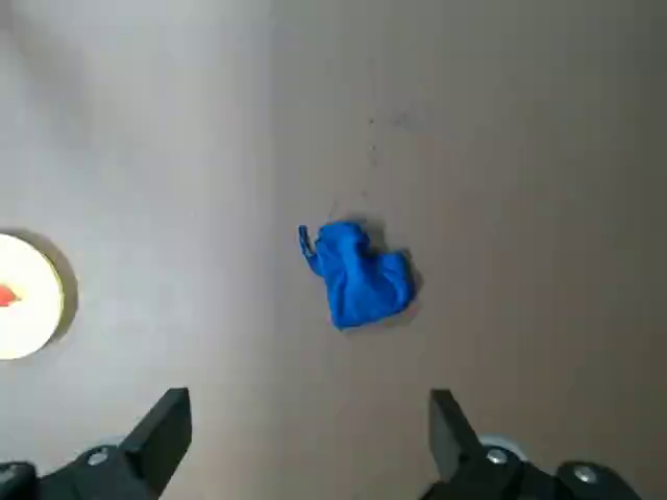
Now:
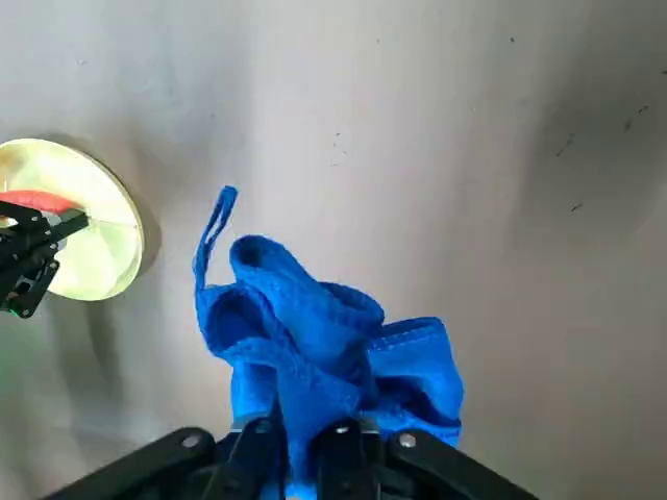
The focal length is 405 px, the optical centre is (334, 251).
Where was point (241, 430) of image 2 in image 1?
on the gripper
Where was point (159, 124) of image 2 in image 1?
[79, 220]
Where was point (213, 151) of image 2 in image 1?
[114, 235]
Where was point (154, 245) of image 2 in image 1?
[70, 308]
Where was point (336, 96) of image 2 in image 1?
[190, 193]
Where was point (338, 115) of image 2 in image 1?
[192, 204]
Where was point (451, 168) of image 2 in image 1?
[266, 231]
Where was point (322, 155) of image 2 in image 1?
[185, 231]
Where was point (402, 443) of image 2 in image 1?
on the gripper
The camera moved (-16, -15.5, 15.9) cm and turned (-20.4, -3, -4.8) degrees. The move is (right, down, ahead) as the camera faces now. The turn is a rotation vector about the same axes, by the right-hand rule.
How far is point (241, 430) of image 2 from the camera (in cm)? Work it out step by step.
Same point in image 1: it moves with the camera, so can't triangulate
Depth ≈ 10.7 cm
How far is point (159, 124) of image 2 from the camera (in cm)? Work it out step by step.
Same point in image 1: (79, 220)
Lens distortion: small
Without the rotation = (79, 220) rotated by (20.4, 3, 4.8) degrees = (93, 45)
Disparity in y = 45 - 124 = -79 px
Pixels from centre = 45 - 251 = -206 px
Depth = (focal length × move down - pixels from centre × move ahead) / disparity = (405 × (-15.5) - (-206) × 15.9) / (-79) = (-6277.5 - (-3275.4)) / (-79) = -3002.1 / (-79) = 38.0 cm
